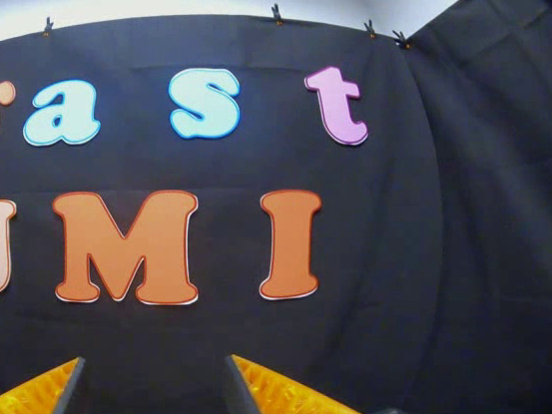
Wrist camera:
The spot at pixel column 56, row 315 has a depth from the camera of 66.3 centimeters.
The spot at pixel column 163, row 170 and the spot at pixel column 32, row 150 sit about 37.6 centimeters from each other.
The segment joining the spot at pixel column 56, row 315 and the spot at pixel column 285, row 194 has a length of 70.7 centimeters.
